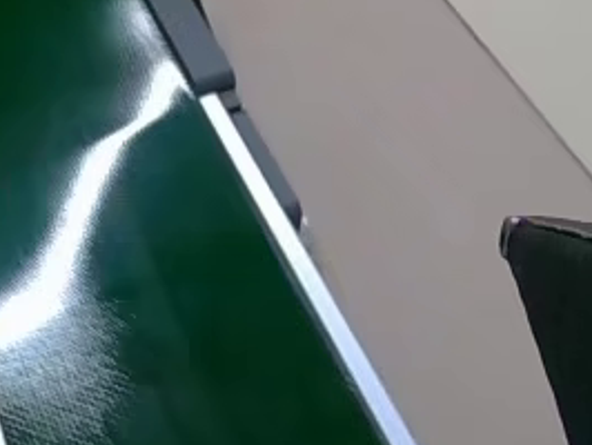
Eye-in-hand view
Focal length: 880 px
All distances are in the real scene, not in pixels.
[request] Can you estimate how far the spot at pixel (455,170) is from the spot at pixel (156,165)? Tell me briefly.
[reply] About 12.6 cm.
[request] Can you estimate how far the spot at pixel (559,152) is from the spot at pixel (176,350)? Tell me briefly.
[reply] About 18.2 cm.
[request] Can you estimate how far the spot at pixel (10,12) is from the spot at pixel (263,61)? Tell me briefly.
[reply] About 11.1 cm.
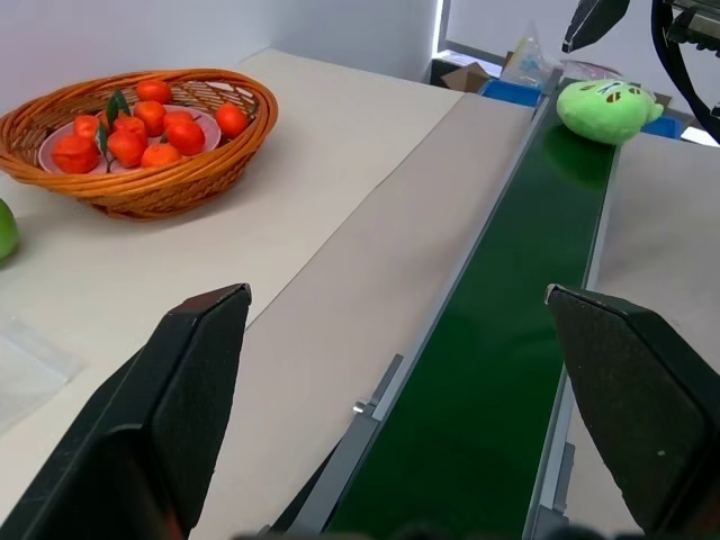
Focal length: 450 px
[request] Can you estimate how far the spot at pixel (144,207) is from the spot at pixel (437,24)? Tell me briefly.
[reply] About 118.7 cm.
[request] Can you estimate how far the spot at pixel (492,405) is from the spot at pixel (587,259)? Tell me briefly.
[reply] About 15.6 cm.
[request] Can you estimate how far the spot at pixel (207,222) is from the spot at pixel (673,262)? Tell me briefly.
[reply] About 44.4 cm.
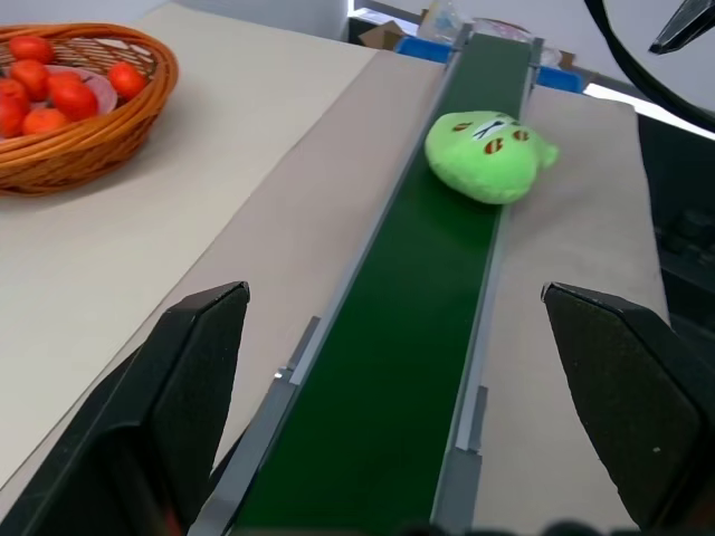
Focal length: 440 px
[request] Can you estimate how far the spot at pixel (466,172) is from the spot at pixel (588,345)? Tell me briefly.
[reply] About 25.5 cm.
[request] Can you estimate how far the spot at pixel (283,487) is from the spot at pixel (351,285)? Tell me briefly.
[reply] About 12.3 cm.
[request] Can you estimate how far the spot at pixel (365,38) is from the spot at pixel (517,178)? Tell me briefly.
[reply] About 102.5 cm.
